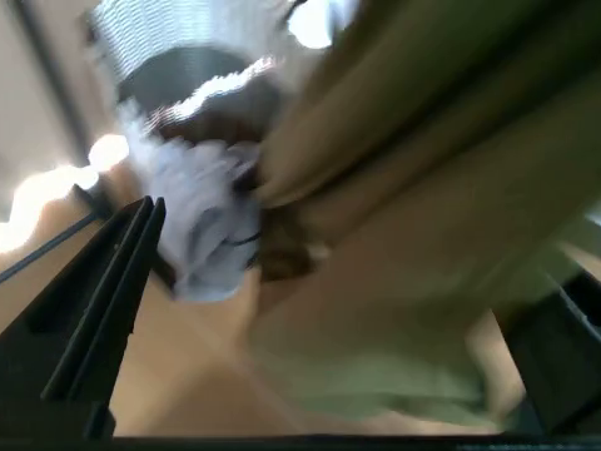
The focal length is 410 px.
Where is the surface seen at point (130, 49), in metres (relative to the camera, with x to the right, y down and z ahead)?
(-0.319, -0.330, 0.757)

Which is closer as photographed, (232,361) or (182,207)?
(182,207)

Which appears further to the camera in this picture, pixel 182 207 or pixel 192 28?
pixel 192 28

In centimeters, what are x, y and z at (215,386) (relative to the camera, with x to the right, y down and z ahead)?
(-16.4, 30.8, 78.5)

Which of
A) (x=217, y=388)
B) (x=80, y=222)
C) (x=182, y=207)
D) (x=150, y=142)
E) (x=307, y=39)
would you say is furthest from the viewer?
(x=80, y=222)

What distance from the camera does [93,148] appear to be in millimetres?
986

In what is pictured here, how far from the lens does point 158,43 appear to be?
811 millimetres

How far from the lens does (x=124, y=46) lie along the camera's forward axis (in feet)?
2.425

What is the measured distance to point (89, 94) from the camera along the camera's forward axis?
873mm

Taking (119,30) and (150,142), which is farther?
(119,30)

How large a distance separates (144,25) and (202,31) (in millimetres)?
117

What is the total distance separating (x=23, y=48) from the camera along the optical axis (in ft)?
2.296

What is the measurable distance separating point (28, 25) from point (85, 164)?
35.4 cm

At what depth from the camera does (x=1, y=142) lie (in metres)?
0.793

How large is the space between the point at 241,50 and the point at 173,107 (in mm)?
226

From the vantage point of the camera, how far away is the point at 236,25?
786mm

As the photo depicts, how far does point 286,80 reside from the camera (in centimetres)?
75.1

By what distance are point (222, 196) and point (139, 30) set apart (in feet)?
1.700

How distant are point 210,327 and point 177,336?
6.9cm

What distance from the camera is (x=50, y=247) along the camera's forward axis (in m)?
0.884

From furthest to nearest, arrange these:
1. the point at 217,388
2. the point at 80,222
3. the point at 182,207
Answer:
the point at 80,222, the point at 217,388, the point at 182,207

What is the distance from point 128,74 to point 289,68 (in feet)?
1.035

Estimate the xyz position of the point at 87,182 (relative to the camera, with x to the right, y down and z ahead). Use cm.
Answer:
(-52.1, -10.6, 97.9)
